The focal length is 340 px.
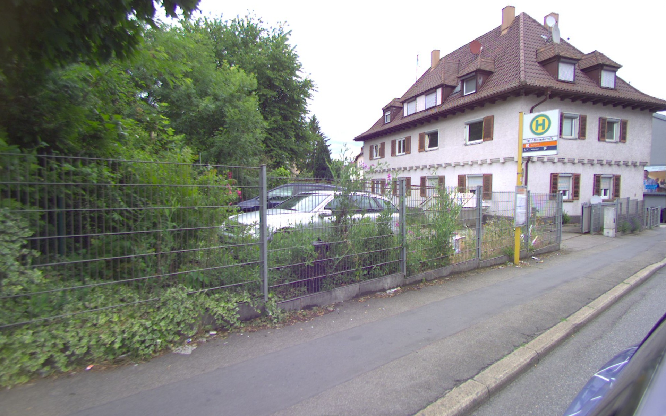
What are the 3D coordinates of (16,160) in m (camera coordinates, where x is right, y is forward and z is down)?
(-2.80, 3.10, -0.38)

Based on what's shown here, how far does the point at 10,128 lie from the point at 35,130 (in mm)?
180

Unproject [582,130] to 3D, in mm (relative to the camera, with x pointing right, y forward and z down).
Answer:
(12837, 17395, -3593)

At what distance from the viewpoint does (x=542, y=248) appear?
916 cm

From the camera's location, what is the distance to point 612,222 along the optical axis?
1449cm

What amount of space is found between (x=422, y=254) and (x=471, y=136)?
627 inches

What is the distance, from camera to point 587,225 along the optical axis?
14.4 metres

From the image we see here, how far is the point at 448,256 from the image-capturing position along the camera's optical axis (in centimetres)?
640

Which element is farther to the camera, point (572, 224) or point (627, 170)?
point (627, 170)

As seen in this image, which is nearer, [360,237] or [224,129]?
[360,237]

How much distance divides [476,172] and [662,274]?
12.5 metres

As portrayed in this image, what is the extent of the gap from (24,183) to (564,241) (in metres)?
14.2

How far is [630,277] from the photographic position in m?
6.71

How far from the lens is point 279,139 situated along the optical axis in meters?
27.8

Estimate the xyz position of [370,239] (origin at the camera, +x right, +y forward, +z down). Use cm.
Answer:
(65, 525, 52)

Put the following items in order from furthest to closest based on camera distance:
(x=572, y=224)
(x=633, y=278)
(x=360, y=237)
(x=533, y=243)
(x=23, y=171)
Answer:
(x=572, y=224), (x=533, y=243), (x=633, y=278), (x=360, y=237), (x=23, y=171)

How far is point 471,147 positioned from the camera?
19.2 m

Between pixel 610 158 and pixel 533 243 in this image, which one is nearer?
pixel 533 243

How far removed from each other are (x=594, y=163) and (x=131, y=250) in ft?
71.1

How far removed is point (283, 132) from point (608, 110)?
21.0 m

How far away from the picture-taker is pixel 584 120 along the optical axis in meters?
17.4

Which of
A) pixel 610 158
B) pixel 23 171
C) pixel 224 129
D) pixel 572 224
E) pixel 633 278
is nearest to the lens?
pixel 23 171

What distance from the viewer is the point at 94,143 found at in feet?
12.3
